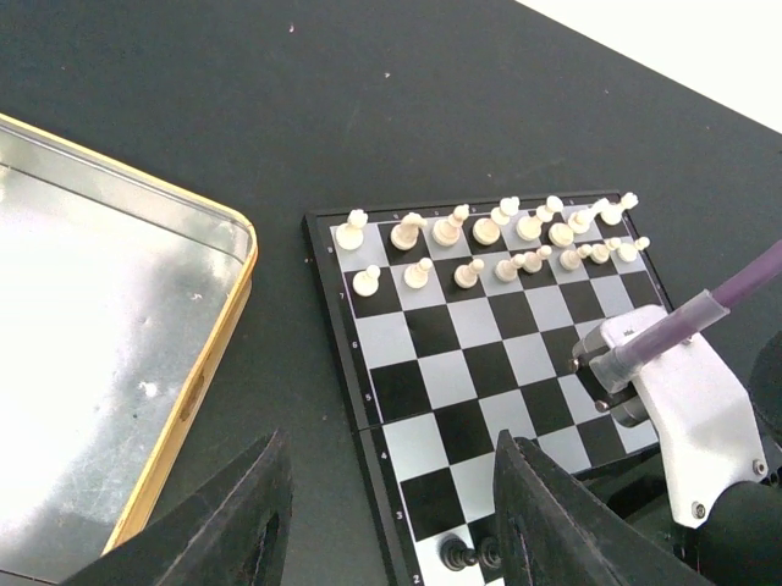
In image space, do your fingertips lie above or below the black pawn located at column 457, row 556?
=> Above
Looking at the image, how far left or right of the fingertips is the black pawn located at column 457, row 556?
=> 3.2 cm to the right
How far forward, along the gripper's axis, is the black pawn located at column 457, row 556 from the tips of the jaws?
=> Roughly 9.5 cm
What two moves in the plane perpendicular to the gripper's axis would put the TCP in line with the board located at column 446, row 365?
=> 3.0 cm to the right / 9.5 cm down
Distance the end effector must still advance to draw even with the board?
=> Roughly 17.8 cm
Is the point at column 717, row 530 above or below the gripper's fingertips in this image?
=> Below
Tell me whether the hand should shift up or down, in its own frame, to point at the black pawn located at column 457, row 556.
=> Down
